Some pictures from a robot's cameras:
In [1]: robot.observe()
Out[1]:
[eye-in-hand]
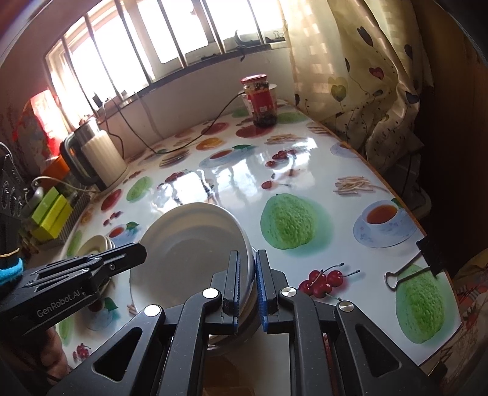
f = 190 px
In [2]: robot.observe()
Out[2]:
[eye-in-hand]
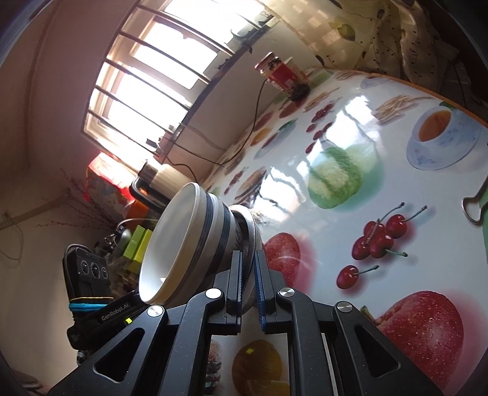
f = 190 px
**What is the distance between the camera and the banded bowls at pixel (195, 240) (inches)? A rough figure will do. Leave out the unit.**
4

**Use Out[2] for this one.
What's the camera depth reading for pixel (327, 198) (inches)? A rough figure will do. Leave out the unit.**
7

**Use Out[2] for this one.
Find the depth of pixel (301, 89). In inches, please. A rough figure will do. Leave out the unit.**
14

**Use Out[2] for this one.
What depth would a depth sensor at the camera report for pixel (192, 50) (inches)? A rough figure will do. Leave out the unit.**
21

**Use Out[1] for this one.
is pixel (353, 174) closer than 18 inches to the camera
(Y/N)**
Y

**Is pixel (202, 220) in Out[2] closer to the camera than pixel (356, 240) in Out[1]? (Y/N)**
Y

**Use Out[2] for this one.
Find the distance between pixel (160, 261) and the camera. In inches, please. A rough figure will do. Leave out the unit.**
7

